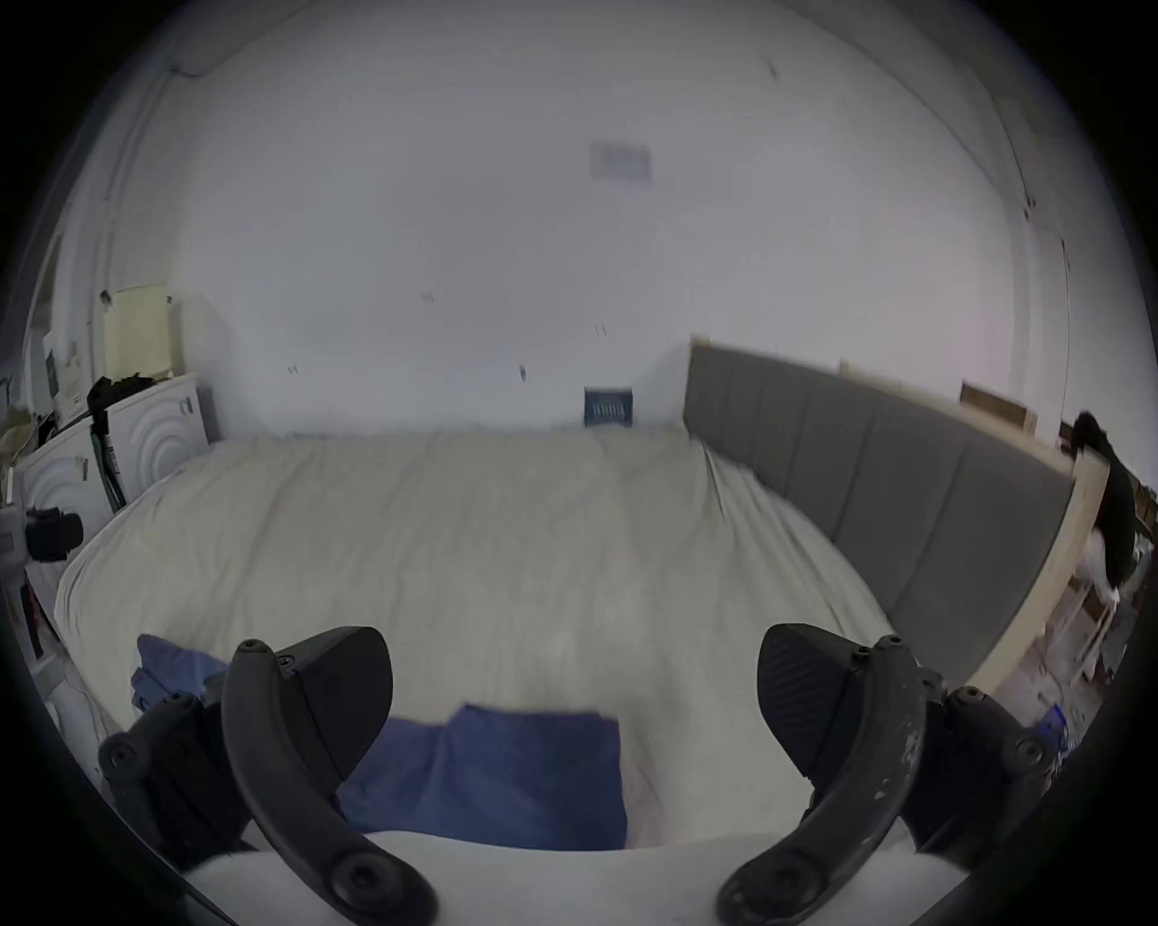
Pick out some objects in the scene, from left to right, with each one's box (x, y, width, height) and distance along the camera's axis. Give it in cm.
white bed sheet: [56, 427, 835, 419], 47.6 cm
dark blue box: [584, 389, 49, 37], 123.2 cm

